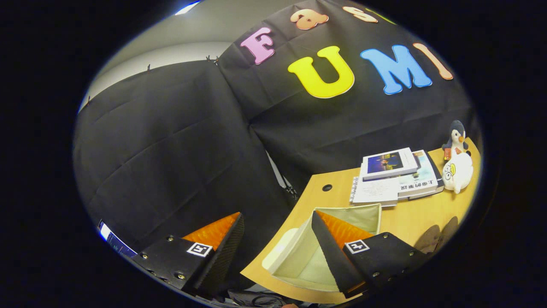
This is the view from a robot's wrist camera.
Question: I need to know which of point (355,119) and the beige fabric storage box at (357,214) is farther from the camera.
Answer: Point (355,119)

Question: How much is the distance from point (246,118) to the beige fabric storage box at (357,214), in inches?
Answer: 38.6 in

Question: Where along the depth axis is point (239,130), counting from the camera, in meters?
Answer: 0.911 m

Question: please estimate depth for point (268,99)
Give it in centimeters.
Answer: 84.9 cm

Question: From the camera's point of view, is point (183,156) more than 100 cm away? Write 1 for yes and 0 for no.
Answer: 0

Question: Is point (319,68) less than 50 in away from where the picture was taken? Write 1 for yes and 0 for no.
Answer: 1

